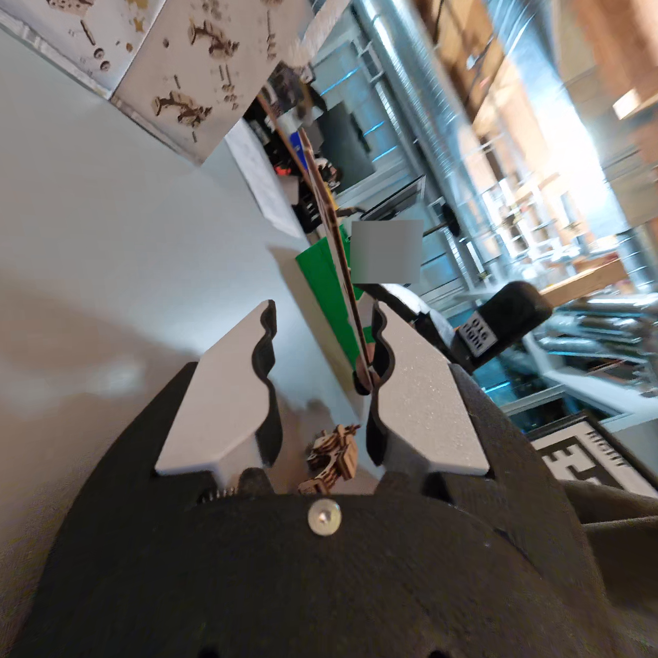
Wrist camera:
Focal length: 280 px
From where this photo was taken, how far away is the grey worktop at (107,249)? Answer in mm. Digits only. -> 132
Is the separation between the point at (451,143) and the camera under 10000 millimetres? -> yes
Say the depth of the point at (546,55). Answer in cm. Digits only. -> 199.0
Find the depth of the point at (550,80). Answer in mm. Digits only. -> 2039
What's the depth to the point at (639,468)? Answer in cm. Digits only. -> 64.5
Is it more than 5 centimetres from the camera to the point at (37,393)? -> yes
